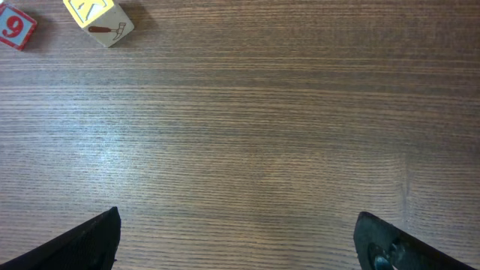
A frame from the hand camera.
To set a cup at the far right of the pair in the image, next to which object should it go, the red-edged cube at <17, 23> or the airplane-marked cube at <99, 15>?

the airplane-marked cube

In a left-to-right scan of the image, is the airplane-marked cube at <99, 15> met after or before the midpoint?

before

